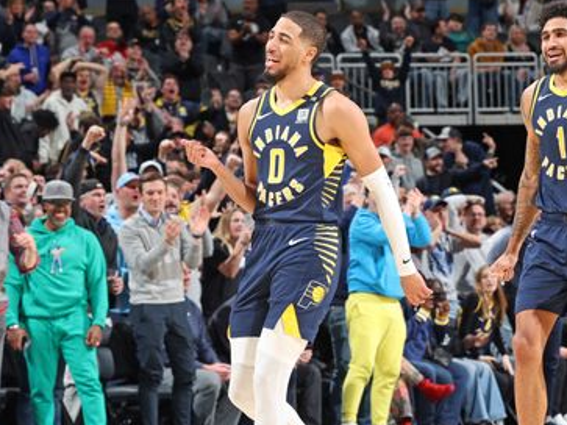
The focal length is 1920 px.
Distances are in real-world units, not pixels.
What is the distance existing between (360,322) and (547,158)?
676cm

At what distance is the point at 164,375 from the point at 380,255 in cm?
201

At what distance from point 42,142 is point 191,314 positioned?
444 centimetres

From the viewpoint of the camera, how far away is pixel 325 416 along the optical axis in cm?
1650

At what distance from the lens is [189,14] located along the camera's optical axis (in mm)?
24580

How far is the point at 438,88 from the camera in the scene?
25587 millimetres

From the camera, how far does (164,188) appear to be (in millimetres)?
14756

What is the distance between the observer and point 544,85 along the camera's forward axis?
913 cm

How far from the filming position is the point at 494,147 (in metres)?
25.3

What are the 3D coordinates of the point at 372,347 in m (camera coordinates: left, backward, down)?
(-0.72, -15.60, 1.10)

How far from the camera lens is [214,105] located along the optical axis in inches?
831

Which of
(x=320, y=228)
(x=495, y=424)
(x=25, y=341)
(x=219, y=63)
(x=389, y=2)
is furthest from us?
(x=389, y=2)

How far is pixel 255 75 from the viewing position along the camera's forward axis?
77.9 feet

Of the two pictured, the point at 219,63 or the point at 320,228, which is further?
the point at 219,63

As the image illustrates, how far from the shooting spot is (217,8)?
81.8ft

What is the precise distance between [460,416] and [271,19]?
34.5 feet

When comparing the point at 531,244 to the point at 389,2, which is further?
the point at 389,2

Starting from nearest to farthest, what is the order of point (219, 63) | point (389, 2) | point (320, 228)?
point (320, 228) → point (219, 63) → point (389, 2)

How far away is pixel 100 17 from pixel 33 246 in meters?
12.6

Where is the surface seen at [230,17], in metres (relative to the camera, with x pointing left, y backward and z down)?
(0.72, -26.19, -2.65)

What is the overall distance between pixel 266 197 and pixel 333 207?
288 mm

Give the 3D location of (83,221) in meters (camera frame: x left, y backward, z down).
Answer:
(1.60, -15.38, 0.07)

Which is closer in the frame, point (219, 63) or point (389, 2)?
point (219, 63)
